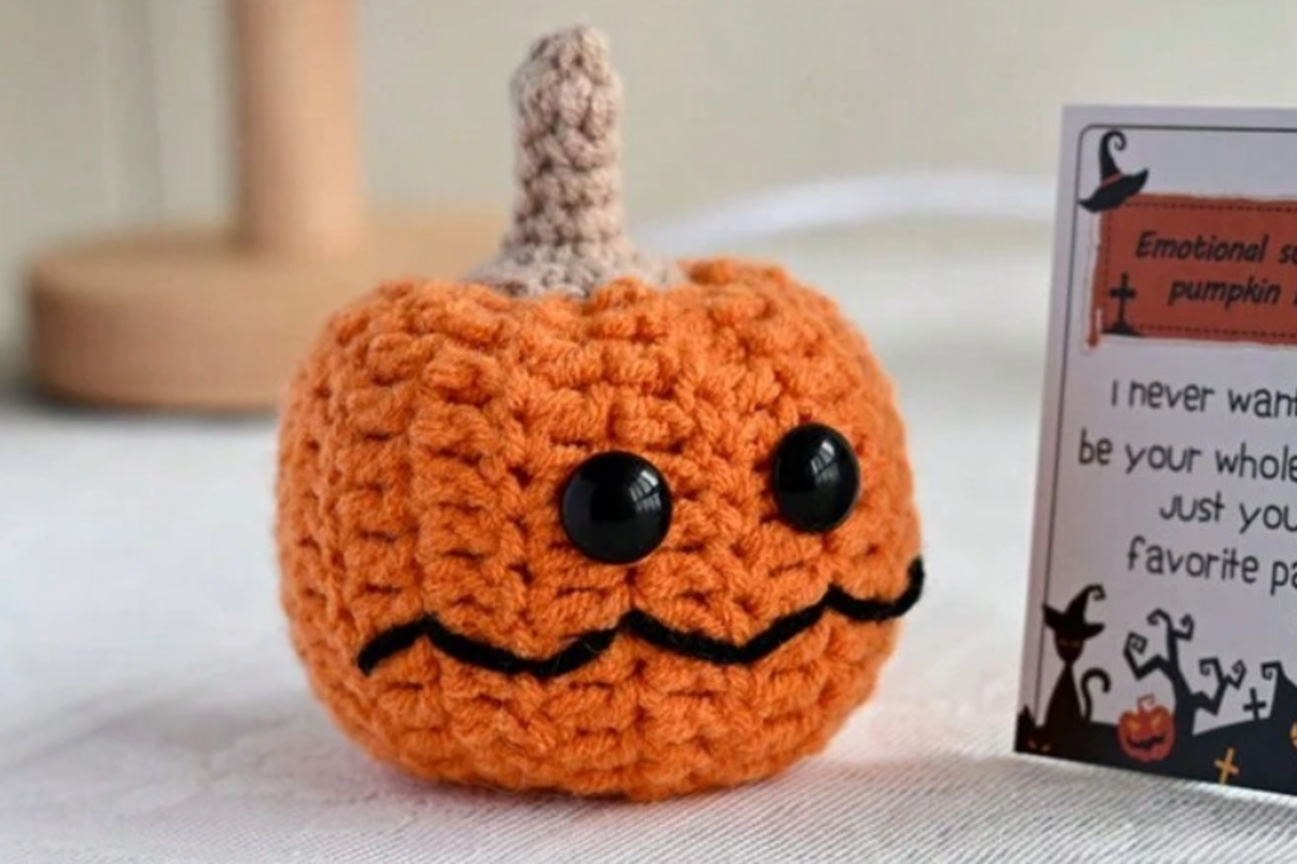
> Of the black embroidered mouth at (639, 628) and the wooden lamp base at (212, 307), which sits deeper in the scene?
the wooden lamp base
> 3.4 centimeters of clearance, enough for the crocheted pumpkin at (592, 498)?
no
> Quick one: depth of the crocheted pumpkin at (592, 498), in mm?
412 millimeters
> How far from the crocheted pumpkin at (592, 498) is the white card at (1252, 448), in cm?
7.8 centimeters
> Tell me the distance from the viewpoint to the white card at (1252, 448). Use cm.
43.2 centimeters
